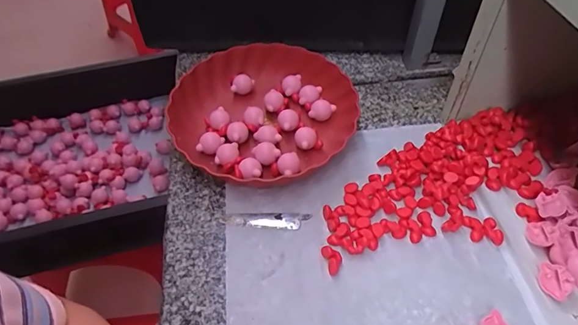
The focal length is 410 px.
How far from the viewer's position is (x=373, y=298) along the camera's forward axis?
0.415 metres

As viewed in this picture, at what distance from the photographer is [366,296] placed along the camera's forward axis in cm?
41.7

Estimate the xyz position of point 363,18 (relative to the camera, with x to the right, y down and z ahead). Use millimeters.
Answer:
(114, -220, 624)

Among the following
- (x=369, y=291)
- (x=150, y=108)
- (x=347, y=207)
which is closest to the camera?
(x=369, y=291)

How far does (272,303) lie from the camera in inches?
16.38

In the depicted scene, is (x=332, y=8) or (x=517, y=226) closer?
(x=517, y=226)

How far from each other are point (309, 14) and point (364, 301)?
1.412 feet

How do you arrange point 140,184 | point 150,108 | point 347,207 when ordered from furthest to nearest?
point 150,108 → point 140,184 → point 347,207

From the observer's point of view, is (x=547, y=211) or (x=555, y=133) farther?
(x=555, y=133)

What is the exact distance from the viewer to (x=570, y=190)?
0.455 metres

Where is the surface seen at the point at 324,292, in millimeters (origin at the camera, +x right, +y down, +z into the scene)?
(36, 133, 418)

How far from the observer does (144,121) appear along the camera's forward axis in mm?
902

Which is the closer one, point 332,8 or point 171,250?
point 171,250

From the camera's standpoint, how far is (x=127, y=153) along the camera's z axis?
2.702ft

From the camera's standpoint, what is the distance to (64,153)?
2.716ft

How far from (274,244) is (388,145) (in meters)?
0.212

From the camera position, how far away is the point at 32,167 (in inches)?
31.88

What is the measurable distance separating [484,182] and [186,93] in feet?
1.333

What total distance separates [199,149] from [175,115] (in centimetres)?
6.1

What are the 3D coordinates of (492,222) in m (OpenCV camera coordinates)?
(0.228, 0.067, 0.457)

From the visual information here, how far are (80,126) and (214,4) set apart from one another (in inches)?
19.81

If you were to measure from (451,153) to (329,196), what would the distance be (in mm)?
168

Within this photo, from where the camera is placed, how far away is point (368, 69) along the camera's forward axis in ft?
2.121
